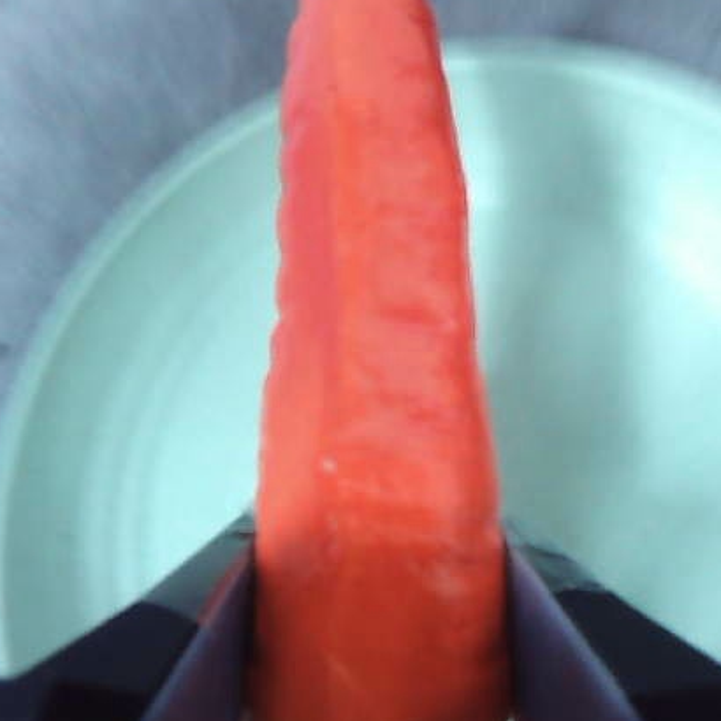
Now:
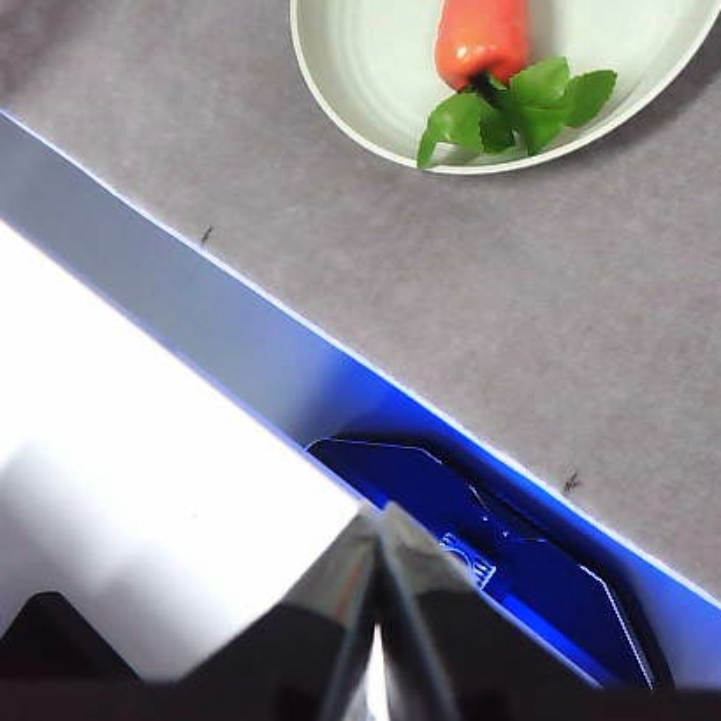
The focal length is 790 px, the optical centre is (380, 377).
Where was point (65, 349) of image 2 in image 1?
out of view
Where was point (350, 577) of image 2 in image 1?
on the gripper
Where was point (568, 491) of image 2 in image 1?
out of view
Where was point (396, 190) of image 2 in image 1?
out of view
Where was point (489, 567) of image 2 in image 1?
out of view
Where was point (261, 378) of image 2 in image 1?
hidden
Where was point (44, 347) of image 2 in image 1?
out of view
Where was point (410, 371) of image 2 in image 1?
out of view
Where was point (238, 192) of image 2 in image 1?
out of view
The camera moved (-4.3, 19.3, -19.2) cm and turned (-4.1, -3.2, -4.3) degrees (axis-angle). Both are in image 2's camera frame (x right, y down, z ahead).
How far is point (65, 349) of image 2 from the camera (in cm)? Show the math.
Same point in image 1: out of view, so can't triangulate
Depth ≈ 42.3 cm
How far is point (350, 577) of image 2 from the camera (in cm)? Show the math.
Same point in image 1: it moves with the camera, so can't triangulate
Depth ≈ 10.5 cm
